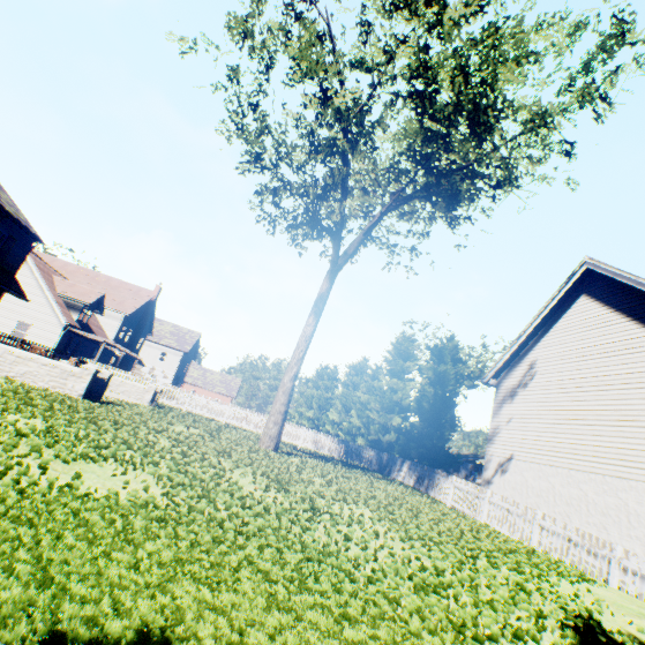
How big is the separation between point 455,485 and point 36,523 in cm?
1603

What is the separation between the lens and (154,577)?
10.9ft

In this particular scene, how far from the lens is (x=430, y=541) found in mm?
7053

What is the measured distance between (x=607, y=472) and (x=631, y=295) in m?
5.84

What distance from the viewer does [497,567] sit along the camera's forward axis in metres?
6.71

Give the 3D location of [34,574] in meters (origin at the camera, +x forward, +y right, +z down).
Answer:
(2.90, -2.26, 1.97)

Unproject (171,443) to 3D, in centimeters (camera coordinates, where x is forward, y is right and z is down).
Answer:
(885, -363, 289)

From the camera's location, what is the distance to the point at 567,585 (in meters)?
7.13

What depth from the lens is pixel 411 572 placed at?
16.8ft

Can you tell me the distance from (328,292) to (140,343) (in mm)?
37783

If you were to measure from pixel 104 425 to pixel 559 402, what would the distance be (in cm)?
1490

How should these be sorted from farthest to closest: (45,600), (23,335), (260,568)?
(23,335), (260,568), (45,600)

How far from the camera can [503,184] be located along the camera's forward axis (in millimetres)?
20049

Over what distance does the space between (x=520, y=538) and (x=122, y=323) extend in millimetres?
38940

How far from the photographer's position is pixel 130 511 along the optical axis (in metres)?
4.34

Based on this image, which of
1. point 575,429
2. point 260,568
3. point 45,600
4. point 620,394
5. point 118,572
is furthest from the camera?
point 575,429

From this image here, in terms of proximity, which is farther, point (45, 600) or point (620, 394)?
point (620, 394)

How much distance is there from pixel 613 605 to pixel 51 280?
36505 millimetres

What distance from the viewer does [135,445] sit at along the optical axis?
7.36 meters

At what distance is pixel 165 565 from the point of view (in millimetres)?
3493

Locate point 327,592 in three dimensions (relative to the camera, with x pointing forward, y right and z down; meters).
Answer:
(3.91, 0.04, 2.81)

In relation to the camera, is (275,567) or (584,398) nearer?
(275,567)

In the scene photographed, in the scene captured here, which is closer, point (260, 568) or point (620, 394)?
point (260, 568)
